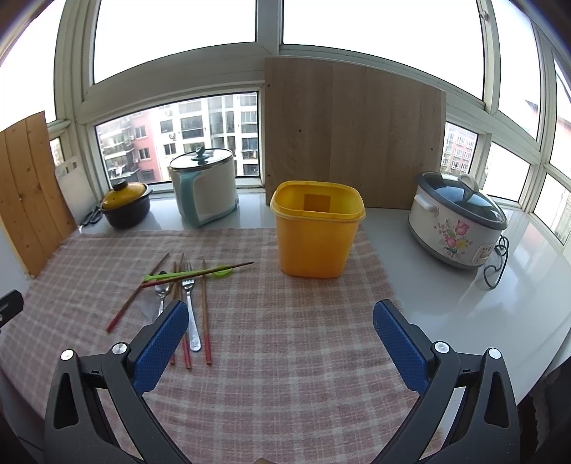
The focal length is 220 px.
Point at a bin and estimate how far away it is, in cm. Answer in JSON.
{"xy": [317, 230], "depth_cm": 31.3}
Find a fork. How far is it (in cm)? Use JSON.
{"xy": [188, 296], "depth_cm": 34.2}
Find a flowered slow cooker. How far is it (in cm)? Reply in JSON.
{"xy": [456, 221], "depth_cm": 33.6}
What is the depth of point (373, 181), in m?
0.570
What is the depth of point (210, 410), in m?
0.200
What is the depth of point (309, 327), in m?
0.308
